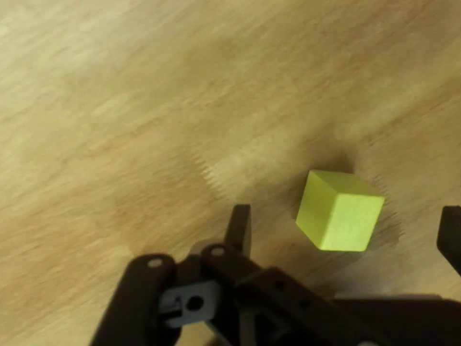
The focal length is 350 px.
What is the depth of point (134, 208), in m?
0.179
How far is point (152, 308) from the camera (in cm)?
8.9
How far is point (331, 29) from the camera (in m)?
0.166
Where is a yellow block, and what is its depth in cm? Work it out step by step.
Location: (347, 222)
Opposite edges: (300, 202), (376, 222)
Apparent span = sqrt((376 - 300)^2 + (222 - 202)^2) = 79 px
Actual span: about 4.2 cm
Distance = focal length * actual span / apparent span = 350 * 4.2 / 79 = 18.6 cm
